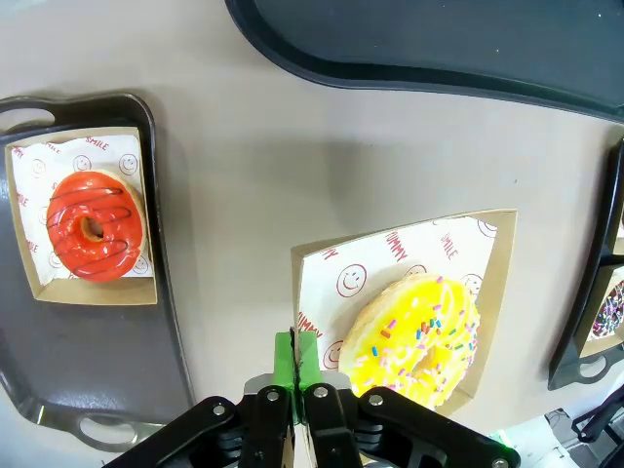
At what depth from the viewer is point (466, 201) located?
1.042 feet

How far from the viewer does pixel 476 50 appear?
261 mm

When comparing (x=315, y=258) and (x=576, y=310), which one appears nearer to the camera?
(x=315, y=258)

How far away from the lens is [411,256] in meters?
0.164

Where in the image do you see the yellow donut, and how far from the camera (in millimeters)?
(422,337), 170 millimeters

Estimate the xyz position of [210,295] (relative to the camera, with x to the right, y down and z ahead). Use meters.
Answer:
(-0.089, 0.051, 0.319)

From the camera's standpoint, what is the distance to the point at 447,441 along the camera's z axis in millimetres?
74

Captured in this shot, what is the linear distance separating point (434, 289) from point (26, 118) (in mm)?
345

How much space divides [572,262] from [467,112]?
0.257 m

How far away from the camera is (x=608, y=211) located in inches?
12.41

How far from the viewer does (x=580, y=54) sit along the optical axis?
259 millimetres

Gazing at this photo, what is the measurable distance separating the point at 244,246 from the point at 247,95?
128mm

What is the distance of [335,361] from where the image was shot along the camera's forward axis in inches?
6.77

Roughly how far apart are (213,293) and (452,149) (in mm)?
259

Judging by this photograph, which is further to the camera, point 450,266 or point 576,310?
point 576,310

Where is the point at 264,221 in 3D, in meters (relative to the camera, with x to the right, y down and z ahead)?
(-0.035, -0.017, 0.301)

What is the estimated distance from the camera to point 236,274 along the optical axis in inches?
12.40

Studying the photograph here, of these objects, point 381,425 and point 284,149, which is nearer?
point 381,425
